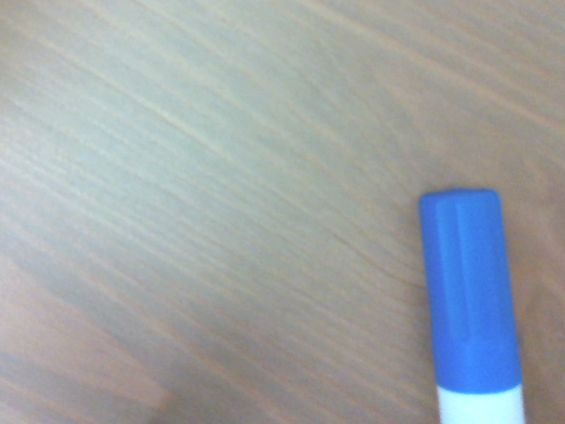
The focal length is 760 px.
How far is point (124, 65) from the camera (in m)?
0.152
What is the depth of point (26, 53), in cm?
15.1
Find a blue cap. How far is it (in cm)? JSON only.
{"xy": [469, 304], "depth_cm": 13.8}
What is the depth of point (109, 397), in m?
0.152
